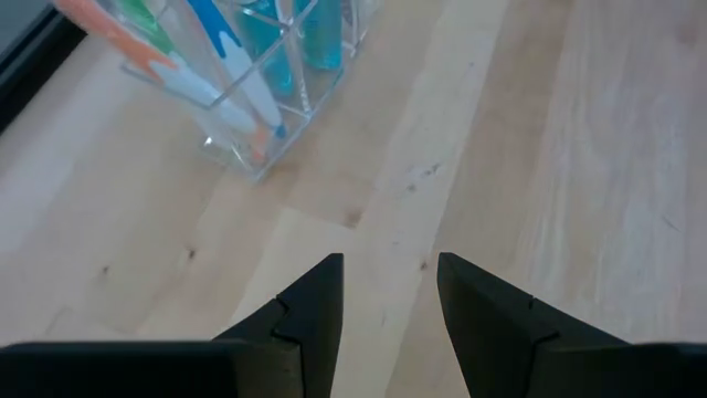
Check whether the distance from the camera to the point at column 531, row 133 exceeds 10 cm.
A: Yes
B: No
A: Yes
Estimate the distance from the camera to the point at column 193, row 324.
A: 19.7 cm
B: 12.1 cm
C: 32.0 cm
A: 19.7 cm
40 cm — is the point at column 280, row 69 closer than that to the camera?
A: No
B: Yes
B: Yes
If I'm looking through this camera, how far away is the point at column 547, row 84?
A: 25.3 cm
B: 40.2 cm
A: 25.3 cm
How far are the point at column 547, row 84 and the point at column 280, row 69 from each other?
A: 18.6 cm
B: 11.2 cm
A: 18.6 cm
